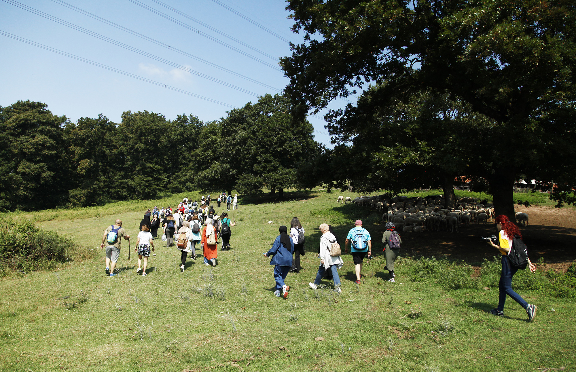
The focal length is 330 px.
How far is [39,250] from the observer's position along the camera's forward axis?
42.1 feet

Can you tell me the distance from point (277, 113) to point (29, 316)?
3747 cm

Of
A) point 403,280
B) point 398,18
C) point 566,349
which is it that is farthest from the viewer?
point 398,18

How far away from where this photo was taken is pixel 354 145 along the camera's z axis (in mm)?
13523

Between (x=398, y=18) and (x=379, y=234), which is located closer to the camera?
(x=398, y=18)

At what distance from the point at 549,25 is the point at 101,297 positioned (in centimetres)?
1457

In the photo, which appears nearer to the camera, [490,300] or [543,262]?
[490,300]

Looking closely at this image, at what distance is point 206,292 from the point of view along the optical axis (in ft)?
27.5

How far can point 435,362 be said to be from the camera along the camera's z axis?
15.7 ft

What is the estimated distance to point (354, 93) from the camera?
1493cm

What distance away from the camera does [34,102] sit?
53812mm

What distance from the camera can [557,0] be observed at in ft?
30.0

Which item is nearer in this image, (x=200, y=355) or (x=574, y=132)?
(x=200, y=355)

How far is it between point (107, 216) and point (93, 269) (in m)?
28.6

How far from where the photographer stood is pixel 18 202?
52125 mm

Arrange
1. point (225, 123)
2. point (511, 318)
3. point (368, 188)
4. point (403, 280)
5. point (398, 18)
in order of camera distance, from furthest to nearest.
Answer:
1. point (225, 123)
2. point (368, 188)
3. point (398, 18)
4. point (403, 280)
5. point (511, 318)

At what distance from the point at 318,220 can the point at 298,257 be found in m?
12.8

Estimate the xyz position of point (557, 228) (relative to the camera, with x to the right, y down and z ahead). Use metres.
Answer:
(13.43, 2.12, 16.41)

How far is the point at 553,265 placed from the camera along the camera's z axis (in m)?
9.39

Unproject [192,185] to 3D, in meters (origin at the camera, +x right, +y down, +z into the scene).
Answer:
(-20.64, -0.09, 71.38)

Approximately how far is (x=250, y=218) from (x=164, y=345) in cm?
2031

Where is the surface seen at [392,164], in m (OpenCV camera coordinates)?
(3.45, -0.70, 10.91)

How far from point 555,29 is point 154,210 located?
64.2 ft
